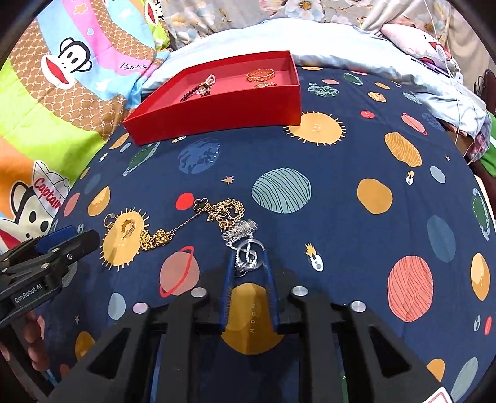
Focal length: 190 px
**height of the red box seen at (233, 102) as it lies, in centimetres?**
5.1 cm

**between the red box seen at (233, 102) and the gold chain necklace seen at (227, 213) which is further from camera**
the red box

